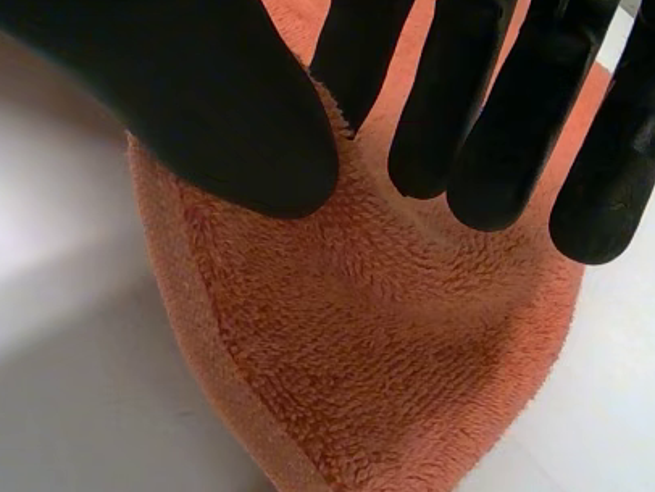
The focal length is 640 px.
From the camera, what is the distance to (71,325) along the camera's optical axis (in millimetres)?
147

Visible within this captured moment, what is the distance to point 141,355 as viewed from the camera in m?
0.149

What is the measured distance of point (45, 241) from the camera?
0.512 ft

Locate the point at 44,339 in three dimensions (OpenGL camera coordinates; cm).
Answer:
(-6.0, -2.0, -14.2)

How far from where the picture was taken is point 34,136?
0.566ft

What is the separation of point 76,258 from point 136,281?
0.57 inches

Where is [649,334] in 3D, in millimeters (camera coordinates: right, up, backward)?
(132, -37, -248)

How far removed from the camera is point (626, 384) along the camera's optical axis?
0.730ft

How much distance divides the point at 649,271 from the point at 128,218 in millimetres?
227

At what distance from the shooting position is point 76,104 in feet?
0.604

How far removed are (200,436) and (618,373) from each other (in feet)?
0.515

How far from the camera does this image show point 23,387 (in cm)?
13.5

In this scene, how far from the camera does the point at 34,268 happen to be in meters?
0.151

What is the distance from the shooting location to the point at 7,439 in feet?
0.421

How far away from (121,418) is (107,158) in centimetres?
7.2

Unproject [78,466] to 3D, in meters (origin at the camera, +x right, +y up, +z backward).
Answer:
(-0.049, -0.043, -0.130)
